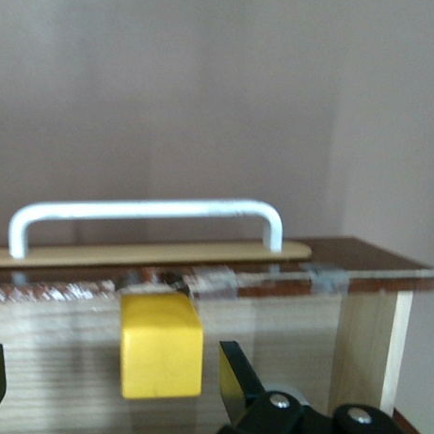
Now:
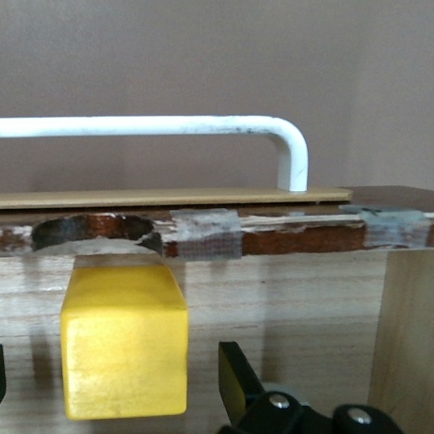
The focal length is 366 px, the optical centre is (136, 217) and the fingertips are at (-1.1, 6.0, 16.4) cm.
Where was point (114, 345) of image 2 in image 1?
[155, 350]
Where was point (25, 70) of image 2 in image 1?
[74, 133]
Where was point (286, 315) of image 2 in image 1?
[270, 328]
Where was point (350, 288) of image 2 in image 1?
[316, 309]
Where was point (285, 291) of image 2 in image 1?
[270, 311]
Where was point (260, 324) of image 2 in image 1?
[251, 334]
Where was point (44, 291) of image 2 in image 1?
[99, 310]
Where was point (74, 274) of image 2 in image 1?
[124, 300]
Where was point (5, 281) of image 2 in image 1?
[72, 303]
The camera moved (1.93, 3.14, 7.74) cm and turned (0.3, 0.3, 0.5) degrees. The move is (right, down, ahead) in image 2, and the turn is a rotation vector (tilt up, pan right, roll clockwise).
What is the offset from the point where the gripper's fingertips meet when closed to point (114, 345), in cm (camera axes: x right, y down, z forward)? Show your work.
In image 1: (155, 350)
Lens distortion: small
Corrected for the turn = (155, 350) rotated by (-0.3, -0.3, -0.5) degrees = (154, 352)
Parallax in x = 154 - 114 = 40 px
Pixels from centre = 154 - 136 = 18 px
Depth = (focal length × move right - pixels from centre × move ahead) / parallax = (366 × 1.93 - 18 × 7.74) / 40 = (706.38 - 139.32) / 40 = 567.06 / 40 = 14.2 cm
Right of the camera = (x - centre x) × depth / focal length = (114 - 136) × 14.2 / 366 = -0.9 cm
Down from the camera = (y - centre y) × depth / focal length = (345 - 217) × 14.2 / 366 = 5.0 cm
Offset = (right, down, depth) - fingertips = (-0.9, 5.0, 14.2) - (-1.1, 6.0, 16.4) = (0.2, -1.0, -2.2) cm
Would closing now pinch that exact spot? maybe
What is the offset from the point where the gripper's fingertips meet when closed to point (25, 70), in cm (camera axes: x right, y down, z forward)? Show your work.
In image 1: (74, 133)
Lens distortion: small
Corrected for the turn = (74, 133) rotated by (-0.3, -0.3, -0.5) degrees = (71, 135)
Parallax in y = 135 - 70 = 65 px
Pixels from centre = 135 - 217 = -82 px
Depth = (focal length × move down - pixels from centre × move ahead) / parallax = (366 × 3.14 - (-82) × 7.74) / 65 = (1149.24 - (-634.68)) / 65 = 1783.92 / 65 = 27.4 cm
Right of the camera = (x - centre x) × depth / focal length = (25 - 136) × 27.4 / 366 = -8.3 cm
Down from the camera = (y - centre y) × depth / focal length = (70 - 217) × 27.4 / 366 = -11.0 cm
Offset = (right, down, depth) - fingertips = (-8.3, -11.0, 27.4) - (-1.1, 6.0, 16.4) = (-7.2, -17.0, 11.0) cm
Would closing now pinch that exact spot? no
